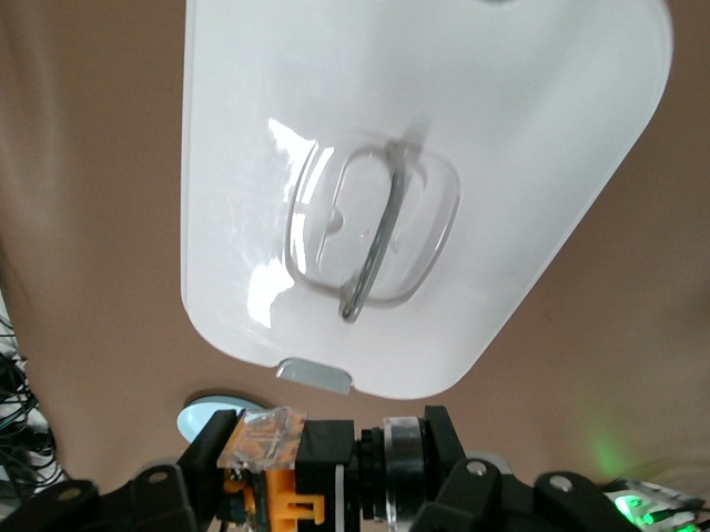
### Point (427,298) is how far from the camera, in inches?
11.9 inches, roughly.

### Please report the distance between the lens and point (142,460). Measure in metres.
0.864 metres from the camera.

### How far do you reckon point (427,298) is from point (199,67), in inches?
Roughly 7.8 inches in a straight line.

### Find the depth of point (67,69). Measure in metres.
Close to 0.380 metres.

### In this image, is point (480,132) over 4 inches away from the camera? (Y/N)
Y

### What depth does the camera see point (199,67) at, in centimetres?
Approximately 21.9 centimetres.

